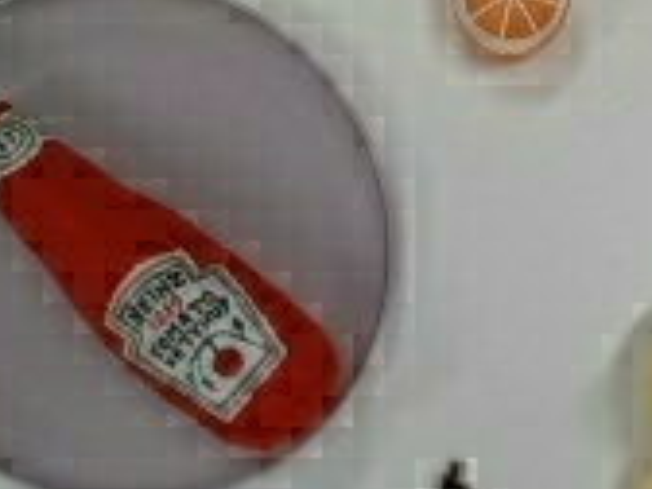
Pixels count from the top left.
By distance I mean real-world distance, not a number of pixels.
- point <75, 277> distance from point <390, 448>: 16.9 cm
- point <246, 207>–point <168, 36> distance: 9.2 cm
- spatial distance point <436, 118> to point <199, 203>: 12.4 cm
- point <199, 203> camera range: 59.5 cm
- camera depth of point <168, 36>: 60.4 cm
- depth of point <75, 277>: 56.1 cm
